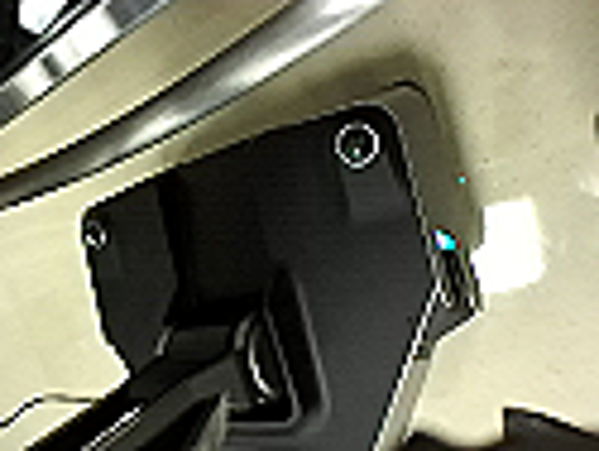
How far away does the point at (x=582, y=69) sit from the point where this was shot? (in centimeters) 65.4 cm
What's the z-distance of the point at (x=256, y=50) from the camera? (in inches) 8.2 in
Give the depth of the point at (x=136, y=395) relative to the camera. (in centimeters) 45.5 cm
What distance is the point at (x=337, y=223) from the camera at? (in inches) 22.4 in
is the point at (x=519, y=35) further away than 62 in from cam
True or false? false
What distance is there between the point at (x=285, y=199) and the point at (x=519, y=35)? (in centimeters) 45.3 cm
